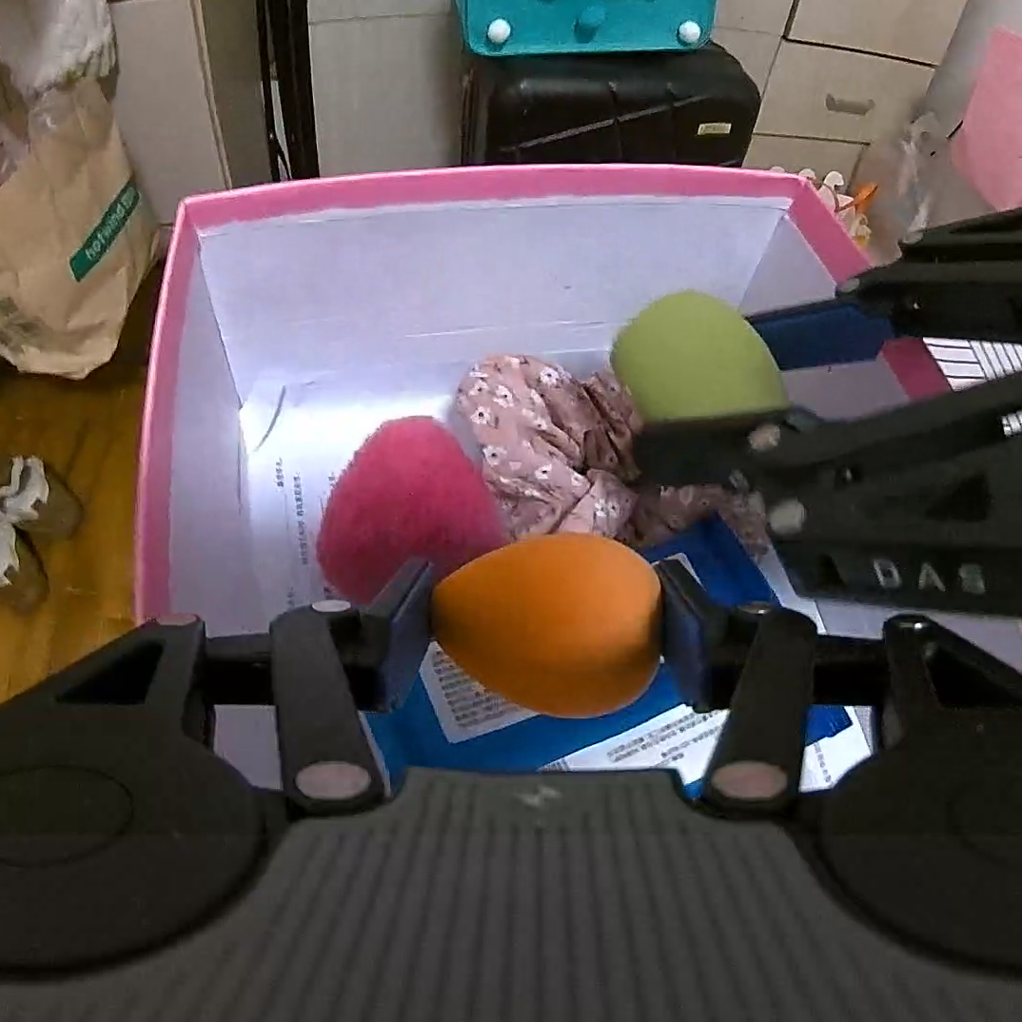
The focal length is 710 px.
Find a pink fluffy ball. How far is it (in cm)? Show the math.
Position in the image: (409, 503)
Edge pixels: (316, 551), (477, 466)
Size in the image = √((477 − 316)² + (551 − 466)²) = 182 px
True size ≈ 5.8 cm
Distance from the camera = focal length × true size ÷ size in the image = 710 × 5.8 ÷ 182 = 22.6 cm
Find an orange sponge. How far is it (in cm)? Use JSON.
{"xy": [547, 627], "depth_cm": 13.4}
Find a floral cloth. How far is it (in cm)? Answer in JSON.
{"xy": [557, 442], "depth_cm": 23.6}
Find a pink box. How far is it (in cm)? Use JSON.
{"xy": [167, 394], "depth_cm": 15.2}
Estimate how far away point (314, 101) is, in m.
0.895
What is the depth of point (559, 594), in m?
0.136
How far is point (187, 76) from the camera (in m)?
0.916
